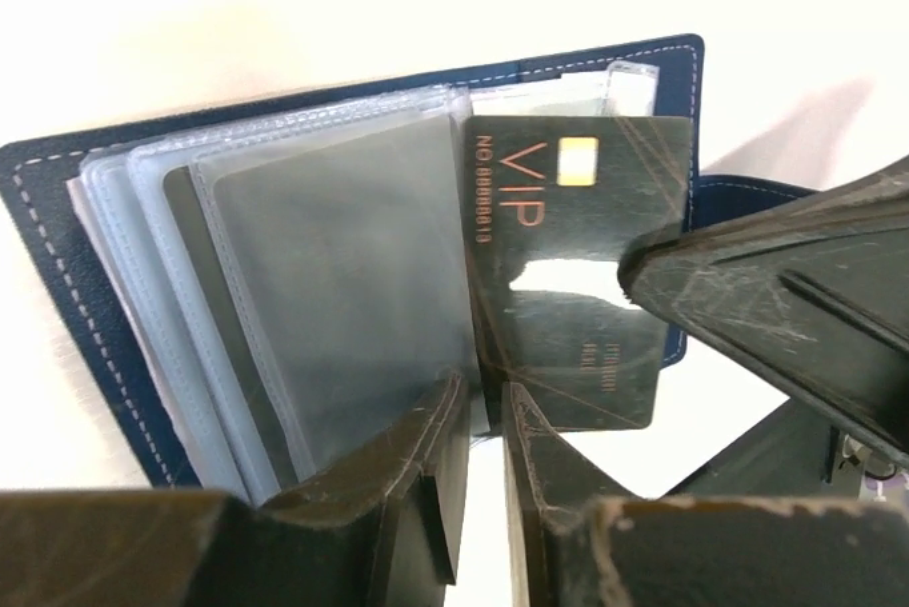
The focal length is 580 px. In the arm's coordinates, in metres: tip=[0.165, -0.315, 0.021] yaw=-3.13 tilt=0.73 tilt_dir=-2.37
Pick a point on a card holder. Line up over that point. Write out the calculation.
Card holder: at (33, 167)
Where the gripper would land: (474, 384)
Offset right in the picture ≈ -0.078 m
Offset up in the picture ≈ 0.061 m
Picture right, in the arm's axes = (cos(yaw), sin(yaw)) = (cos(-3.13), sin(-3.13)) = (-1.000, -0.012)
Picture up, in the arm's axes = (-sin(yaw), cos(yaw)) = (0.012, -1.000)
Move = offset right · picture right + offset up · picture up = -0.078 · (-1.000, -0.012) + 0.061 · (0.012, -1.000) = (0.079, -0.060) m
New position = tip + move = (0.165, -0.315) + (0.079, -0.060) = (0.244, -0.375) m
Length of the move = √(0.079² + (-0.060)²) = 0.099 m
Lined up to begin with (within 0.02 m)? 0.099 ≥ 0.02, so no
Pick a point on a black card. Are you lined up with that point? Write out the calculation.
Black card: at (576, 180)
Where the gripper would land: (474, 384)
Offset right in the picture ≈ 0.023 m
Offset up in the picture ≈ 0.052 m
Picture right, in the arm's axes = (cos(yaw), sin(yaw)) = (cos(-3.13), sin(-3.13)) = (-1.000, -0.012)
Picture up, in the arm's axes = (-sin(yaw), cos(yaw)) = (0.012, -1.000)
Move = offset right · picture right + offset up · picture up = 0.023 · (-1.000, -0.012) + 0.052 · (0.012, -1.000) = (-0.022, -0.052) m
New position = tip + move = (0.165, -0.315) + (-0.022, -0.052) = (0.143, -0.367) m
Length of the move = √((-0.022)² + (-0.052)²) = 0.056 m
Lined up (within 0.02 m)? 0.056 ≥ 0.02, so no
